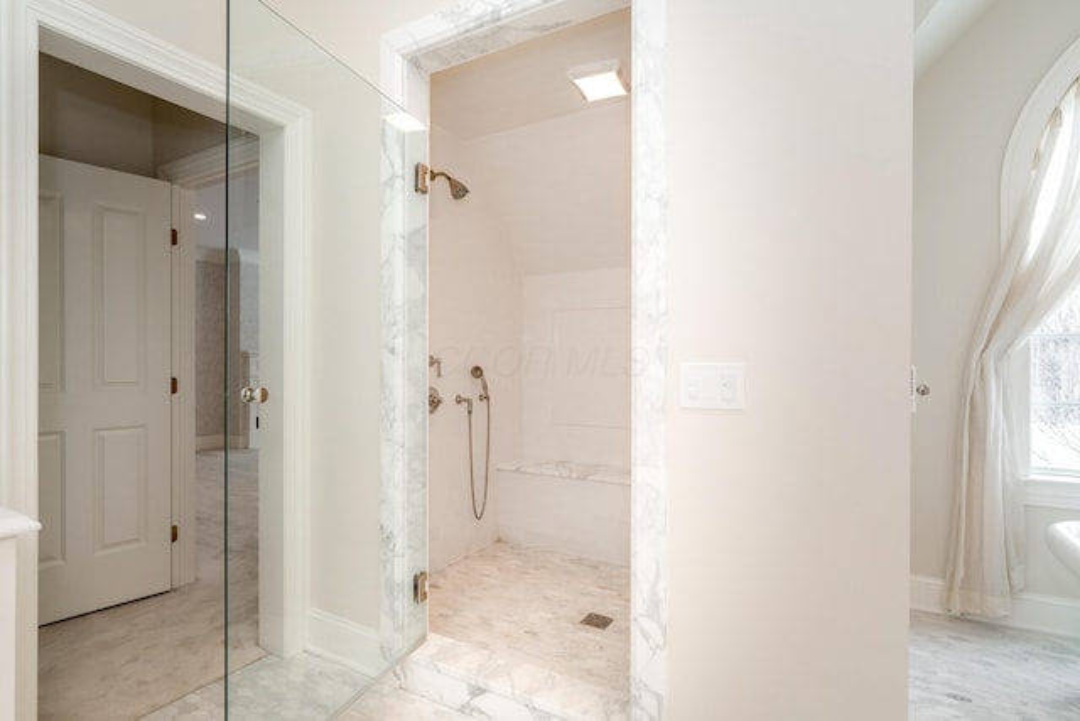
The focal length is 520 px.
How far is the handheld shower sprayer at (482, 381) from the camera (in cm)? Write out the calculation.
Opposite edges: (475, 365), (487, 403)
Physical size ≈ 26.1 cm
Size in pixels = √((487 - 475)² + (403 - 365)²) = 40 px
Distance = focal length × physical size / size in pixels = 520 × 26.1 / 40 = 339.3 cm
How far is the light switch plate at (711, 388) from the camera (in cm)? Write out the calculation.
Opposite edges: (678, 385), (744, 385)
Physical size ≈ 17.9 cm
Size in pixels = 744 - 678 = 66 px
Distance = focal length × physical size / size in pixels = 520 × 17.9 / 66 = 141.0 cm
